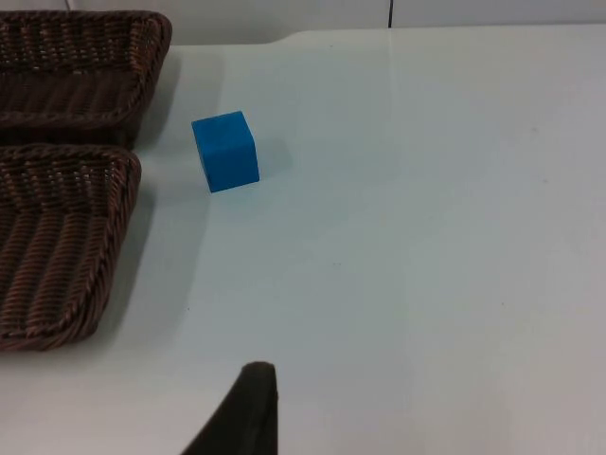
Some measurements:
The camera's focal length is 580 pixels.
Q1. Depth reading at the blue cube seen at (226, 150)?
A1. 515 millimetres

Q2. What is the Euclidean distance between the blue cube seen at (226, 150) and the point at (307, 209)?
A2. 90 millimetres

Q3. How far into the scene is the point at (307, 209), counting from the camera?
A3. 530 millimetres

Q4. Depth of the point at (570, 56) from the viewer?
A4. 671 millimetres

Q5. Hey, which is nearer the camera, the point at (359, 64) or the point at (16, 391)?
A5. the point at (16, 391)

